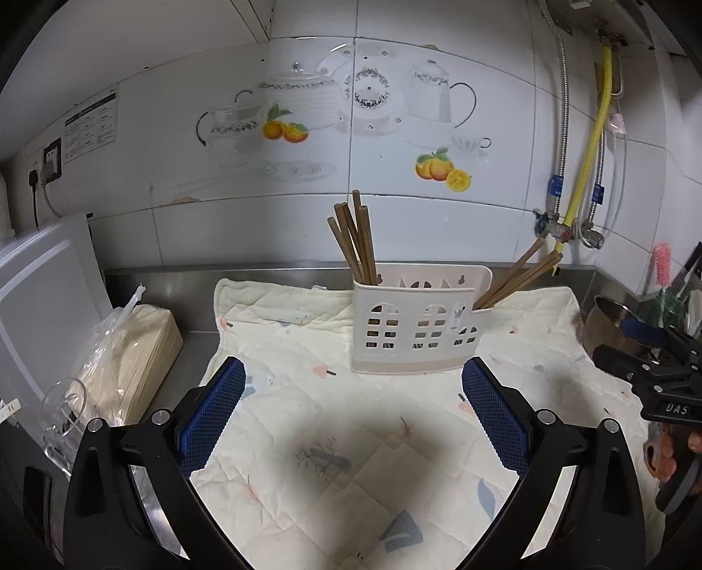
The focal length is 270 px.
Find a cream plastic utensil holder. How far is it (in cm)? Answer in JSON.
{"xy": [417, 321], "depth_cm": 32.4}
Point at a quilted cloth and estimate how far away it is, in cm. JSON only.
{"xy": [332, 466], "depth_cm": 23.8}
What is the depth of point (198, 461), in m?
0.061
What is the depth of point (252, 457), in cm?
23.5
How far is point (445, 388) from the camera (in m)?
0.340
